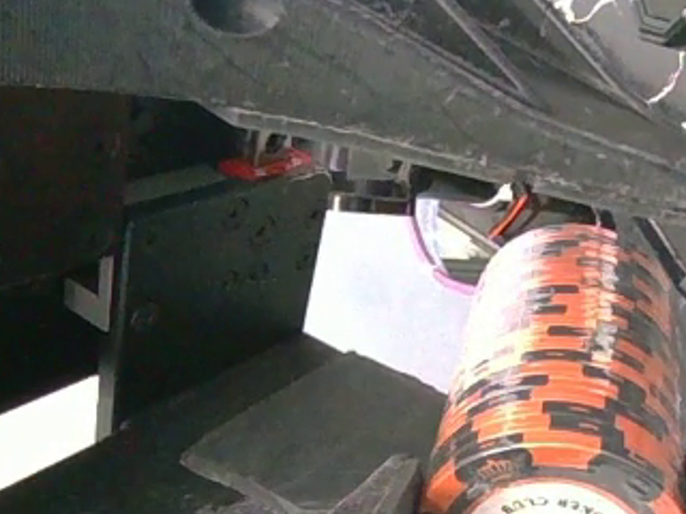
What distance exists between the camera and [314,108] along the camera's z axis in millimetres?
120

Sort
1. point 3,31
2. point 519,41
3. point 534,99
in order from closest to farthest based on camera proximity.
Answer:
point 3,31, point 534,99, point 519,41

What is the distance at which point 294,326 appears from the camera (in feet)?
0.666

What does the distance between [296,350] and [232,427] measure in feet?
0.105

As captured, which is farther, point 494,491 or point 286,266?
point 286,266

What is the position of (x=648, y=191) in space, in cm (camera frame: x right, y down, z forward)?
(4.3, -1.0, 12.7)

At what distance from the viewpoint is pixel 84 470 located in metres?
0.159

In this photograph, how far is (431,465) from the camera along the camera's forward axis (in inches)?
5.19

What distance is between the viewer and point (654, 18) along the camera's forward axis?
0.368 m

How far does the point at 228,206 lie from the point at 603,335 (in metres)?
0.070

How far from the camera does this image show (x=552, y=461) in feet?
0.382

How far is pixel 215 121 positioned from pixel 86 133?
4.0 centimetres

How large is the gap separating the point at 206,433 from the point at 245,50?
0.077 metres

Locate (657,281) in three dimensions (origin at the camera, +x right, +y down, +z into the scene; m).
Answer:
(0.057, 0.004, 0.164)

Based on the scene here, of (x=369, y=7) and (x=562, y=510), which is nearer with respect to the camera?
(x=562, y=510)

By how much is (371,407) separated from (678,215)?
0.075m

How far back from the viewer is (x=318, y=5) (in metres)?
0.115

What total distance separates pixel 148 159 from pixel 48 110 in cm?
3.4

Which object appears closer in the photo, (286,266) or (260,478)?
(260,478)

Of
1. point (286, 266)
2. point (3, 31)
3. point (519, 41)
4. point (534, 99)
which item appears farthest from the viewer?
point (286, 266)

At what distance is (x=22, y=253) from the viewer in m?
0.144

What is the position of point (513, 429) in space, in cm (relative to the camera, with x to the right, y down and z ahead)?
(2.3, 2.3, 12.2)

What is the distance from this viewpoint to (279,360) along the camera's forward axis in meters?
0.195
